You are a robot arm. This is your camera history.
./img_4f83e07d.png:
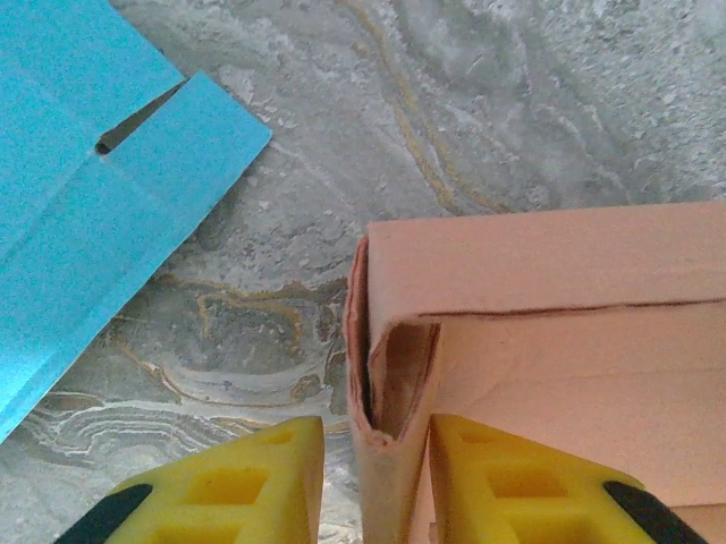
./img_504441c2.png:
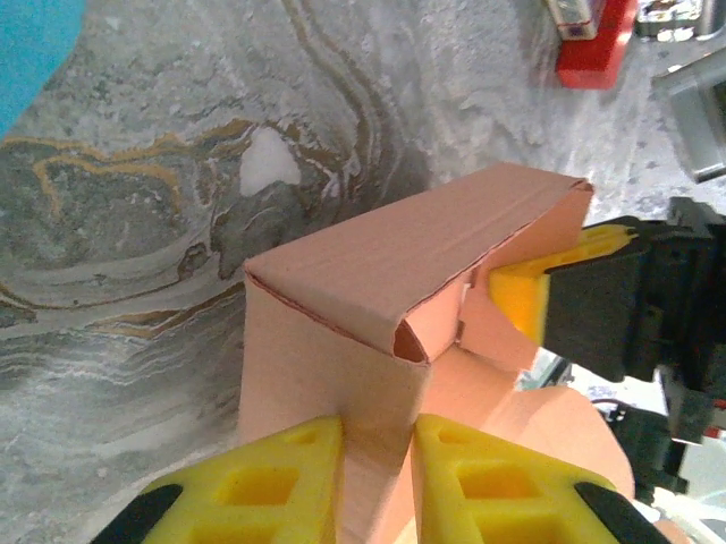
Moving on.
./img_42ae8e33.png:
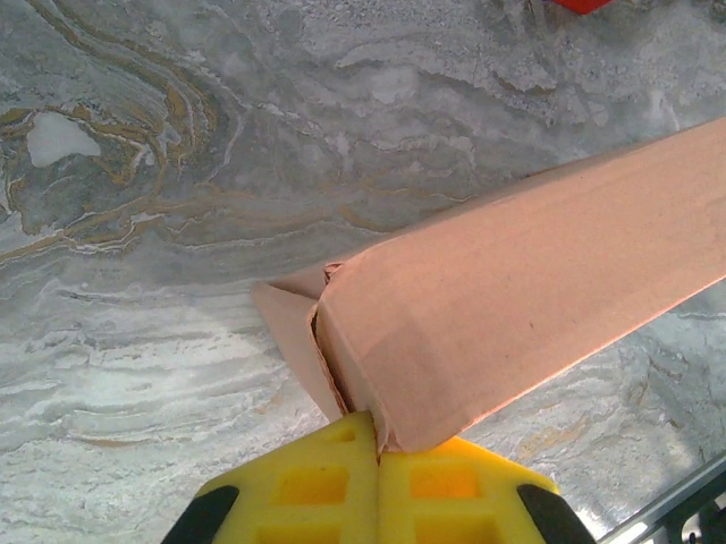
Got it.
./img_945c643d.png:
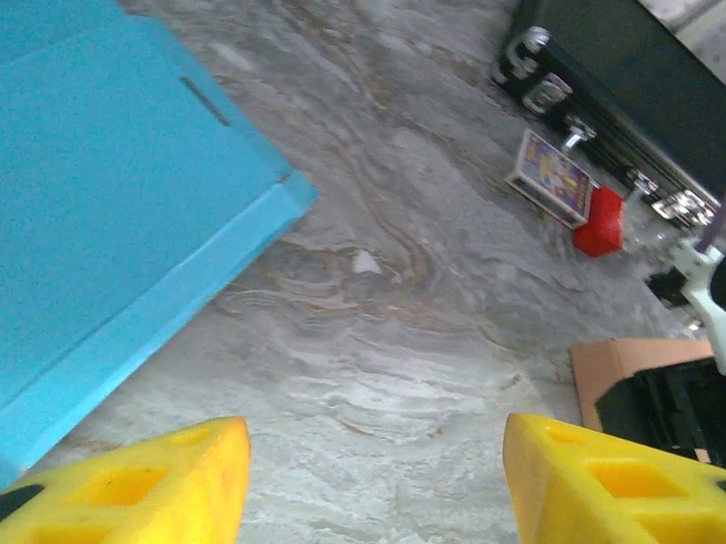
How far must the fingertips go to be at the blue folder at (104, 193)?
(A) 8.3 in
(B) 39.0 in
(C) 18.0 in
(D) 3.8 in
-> A
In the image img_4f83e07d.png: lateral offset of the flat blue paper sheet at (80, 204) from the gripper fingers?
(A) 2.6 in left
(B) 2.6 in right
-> A
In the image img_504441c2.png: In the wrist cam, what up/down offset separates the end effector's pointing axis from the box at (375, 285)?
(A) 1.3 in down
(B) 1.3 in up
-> B
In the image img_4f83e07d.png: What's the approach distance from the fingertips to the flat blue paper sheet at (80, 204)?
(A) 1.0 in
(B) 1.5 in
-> A
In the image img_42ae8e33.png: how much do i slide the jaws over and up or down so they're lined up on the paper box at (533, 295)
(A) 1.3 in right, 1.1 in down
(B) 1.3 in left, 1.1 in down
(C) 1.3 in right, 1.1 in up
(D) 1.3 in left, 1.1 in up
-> C
